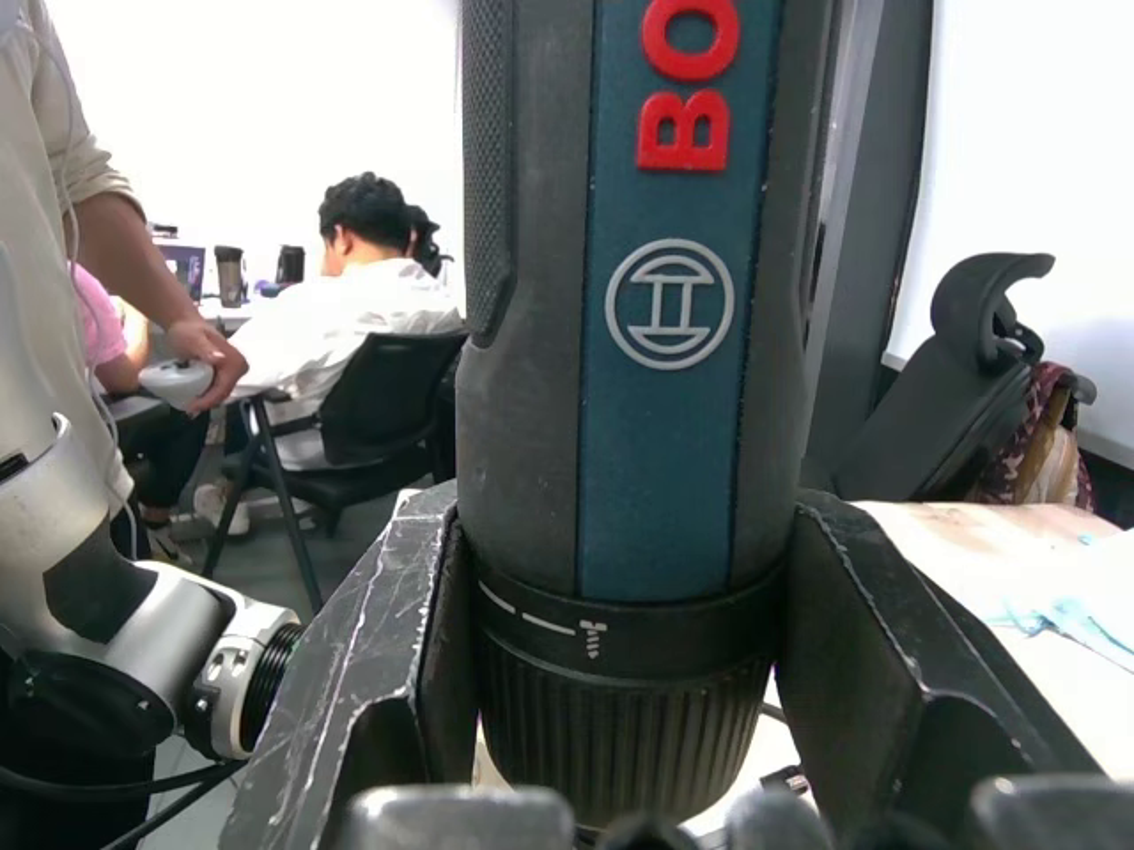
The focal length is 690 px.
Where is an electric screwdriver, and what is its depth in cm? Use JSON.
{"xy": [644, 133], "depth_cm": 5.8}
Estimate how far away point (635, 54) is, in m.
0.058
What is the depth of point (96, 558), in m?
0.280
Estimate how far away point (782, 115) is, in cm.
6.0
